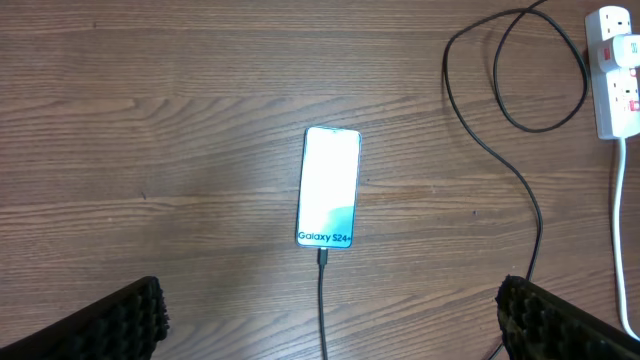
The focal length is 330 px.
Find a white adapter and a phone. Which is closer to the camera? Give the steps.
White adapter: pixel (614, 83), depth ≈ 50.5 cm
Phone: pixel (332, 144), depth ≈ 43.6 cm
Depths: 43.6 < 50.5
Closer to the camera: phone
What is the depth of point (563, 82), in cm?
51.9
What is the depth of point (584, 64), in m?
0.524
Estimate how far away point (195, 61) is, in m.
0.415
